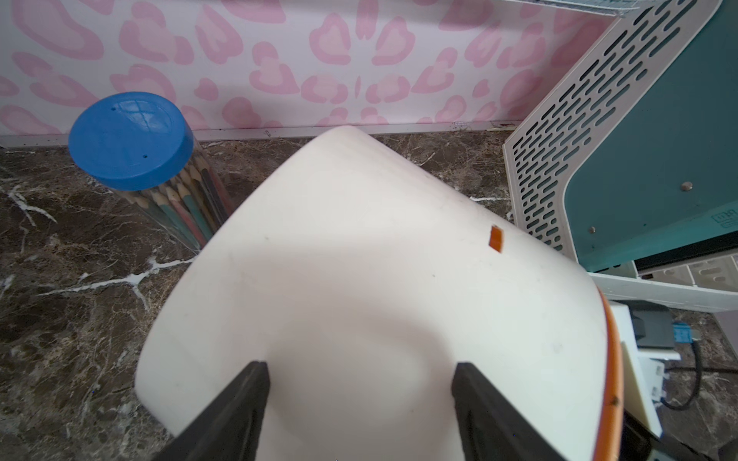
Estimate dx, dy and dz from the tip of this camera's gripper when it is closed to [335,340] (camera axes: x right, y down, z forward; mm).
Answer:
(-9, -12, 0)

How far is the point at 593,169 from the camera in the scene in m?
0.308

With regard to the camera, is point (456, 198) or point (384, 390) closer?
point (384, 390)

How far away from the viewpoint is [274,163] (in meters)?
0.408

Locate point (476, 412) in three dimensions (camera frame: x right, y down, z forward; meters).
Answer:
(0.035, 0.051, 0.077)

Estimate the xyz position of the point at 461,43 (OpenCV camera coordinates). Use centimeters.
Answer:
(14.2, -24.6, 36.2)

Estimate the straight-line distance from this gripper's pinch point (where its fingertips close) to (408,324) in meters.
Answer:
0.025

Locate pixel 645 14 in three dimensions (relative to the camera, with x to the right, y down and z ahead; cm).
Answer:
(29.7, -21.0, 26.9)

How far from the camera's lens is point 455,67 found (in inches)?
15.51

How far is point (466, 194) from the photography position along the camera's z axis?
1.430 feet

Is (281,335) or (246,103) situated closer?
(281,335)

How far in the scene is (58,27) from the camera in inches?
10.67

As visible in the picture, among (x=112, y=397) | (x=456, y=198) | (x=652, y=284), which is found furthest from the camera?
(x=652, y=284)

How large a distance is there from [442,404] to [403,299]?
3.6cm

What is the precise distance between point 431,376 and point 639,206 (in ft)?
1.019

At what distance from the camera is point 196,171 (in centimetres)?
19.9

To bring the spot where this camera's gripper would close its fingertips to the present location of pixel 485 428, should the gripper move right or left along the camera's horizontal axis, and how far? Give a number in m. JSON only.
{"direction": "right", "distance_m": 0.035}

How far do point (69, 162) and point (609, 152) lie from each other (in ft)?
2.288

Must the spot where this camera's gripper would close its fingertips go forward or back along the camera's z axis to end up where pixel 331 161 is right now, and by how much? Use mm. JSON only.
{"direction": "forward", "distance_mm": 27}

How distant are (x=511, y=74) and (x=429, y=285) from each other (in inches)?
18.43

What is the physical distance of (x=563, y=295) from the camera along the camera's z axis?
0.370ft

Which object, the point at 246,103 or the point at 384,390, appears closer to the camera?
the point at 384,390

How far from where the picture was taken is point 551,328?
0.104 metres

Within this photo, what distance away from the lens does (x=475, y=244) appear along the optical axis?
0.384 feet

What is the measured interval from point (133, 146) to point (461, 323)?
0.702 ft

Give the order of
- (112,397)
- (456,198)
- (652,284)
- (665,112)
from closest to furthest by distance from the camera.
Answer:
(456,198) → (665,112) → (112,397) → (652,284)

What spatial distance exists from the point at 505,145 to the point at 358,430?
0.516 metres
